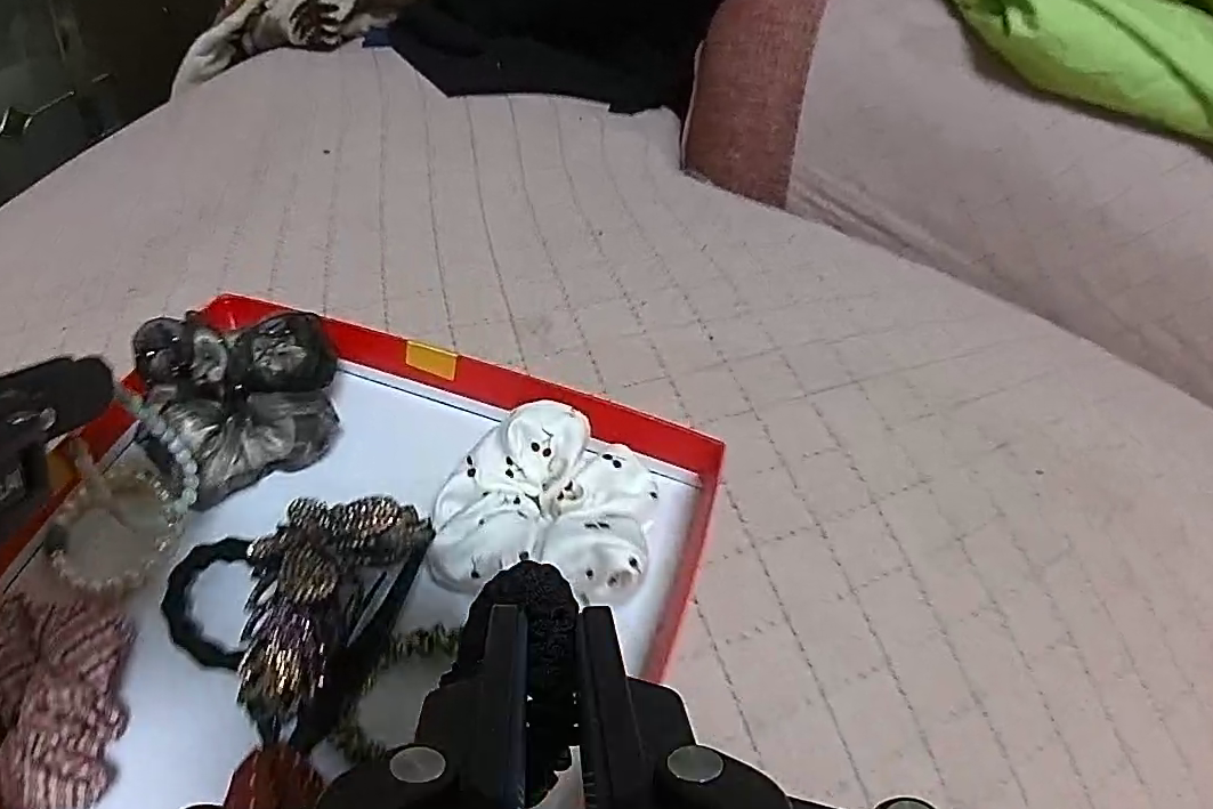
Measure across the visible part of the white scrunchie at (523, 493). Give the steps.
True size ≈ 7.9 cm
Edge pixels: (442, 488), (652, 514)
Apparent size = √((652 − 442)² + (514 − 488)²) = 212 px
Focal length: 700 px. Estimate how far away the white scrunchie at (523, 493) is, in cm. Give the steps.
Depth = focal length × true size / apparent size = 700 × 7.9 / 212 = 26.1 cm
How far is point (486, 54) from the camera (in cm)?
57.4
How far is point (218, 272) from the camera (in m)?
0.401
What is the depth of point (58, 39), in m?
0.713
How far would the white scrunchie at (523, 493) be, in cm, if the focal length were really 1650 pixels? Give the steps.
Depth = focal length × true size / apparent size = 1650 × 7.9 / 212 = 61.5 cm
